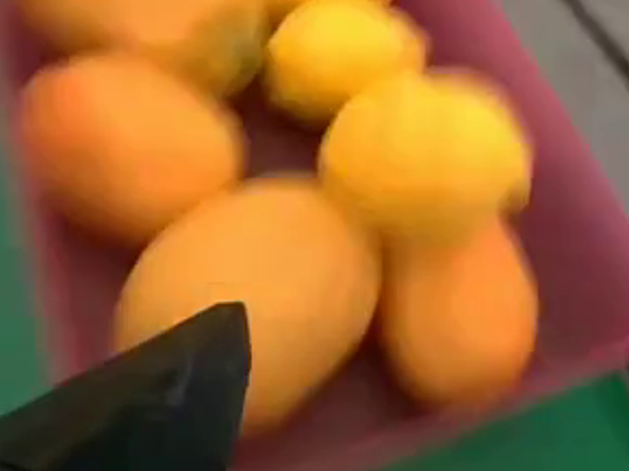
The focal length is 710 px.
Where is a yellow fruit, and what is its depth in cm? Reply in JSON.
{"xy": [265, 250], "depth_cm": 19.6}
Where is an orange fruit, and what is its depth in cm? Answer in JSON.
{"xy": [135, 144], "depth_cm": 21.5}
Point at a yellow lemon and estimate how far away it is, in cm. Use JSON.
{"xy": [345, 44], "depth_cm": 27.8}
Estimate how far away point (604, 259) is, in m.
0.25
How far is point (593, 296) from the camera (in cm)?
25.7
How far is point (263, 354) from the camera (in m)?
0.19
